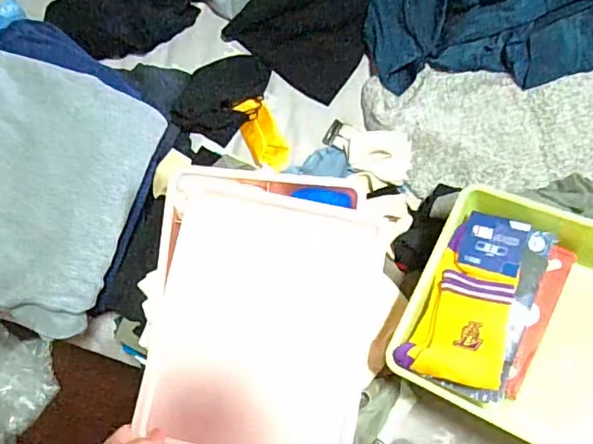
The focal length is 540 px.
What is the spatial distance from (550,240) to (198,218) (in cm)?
40.3

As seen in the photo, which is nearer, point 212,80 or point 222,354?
point 222,354

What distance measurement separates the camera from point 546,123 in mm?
752

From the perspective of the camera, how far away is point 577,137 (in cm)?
72.6

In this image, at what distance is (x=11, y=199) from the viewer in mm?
647

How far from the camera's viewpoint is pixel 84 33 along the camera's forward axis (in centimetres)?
87.1

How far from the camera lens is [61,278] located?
2.053ft

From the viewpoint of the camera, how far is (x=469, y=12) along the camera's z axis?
2.465 feet

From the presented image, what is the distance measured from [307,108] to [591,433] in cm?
58.9

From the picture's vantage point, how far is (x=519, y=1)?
0.73m

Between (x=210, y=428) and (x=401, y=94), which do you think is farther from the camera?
(x=401, y=94)

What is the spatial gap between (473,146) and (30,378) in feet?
3.72

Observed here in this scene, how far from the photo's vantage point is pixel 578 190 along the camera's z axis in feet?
2.14

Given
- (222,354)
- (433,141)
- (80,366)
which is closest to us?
(222,354)

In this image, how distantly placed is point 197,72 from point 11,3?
333 mm

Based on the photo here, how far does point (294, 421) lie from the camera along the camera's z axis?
0.60m

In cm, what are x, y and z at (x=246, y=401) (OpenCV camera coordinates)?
(-5.7, 20.7, 61.2)

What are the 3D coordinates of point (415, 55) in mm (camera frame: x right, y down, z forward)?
(171, -239, 792)

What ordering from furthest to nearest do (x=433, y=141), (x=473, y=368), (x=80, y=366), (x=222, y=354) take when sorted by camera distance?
(x=80, y=366) → (x=433, y=141) → (x=222, y=354) → (x=473, y=368)

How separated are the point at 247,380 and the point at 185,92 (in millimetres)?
457

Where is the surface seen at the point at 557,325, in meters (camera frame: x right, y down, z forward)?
(0.336, 0.135, 0.701)

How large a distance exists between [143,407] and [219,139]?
1.469 ft

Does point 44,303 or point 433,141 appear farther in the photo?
point 433,141
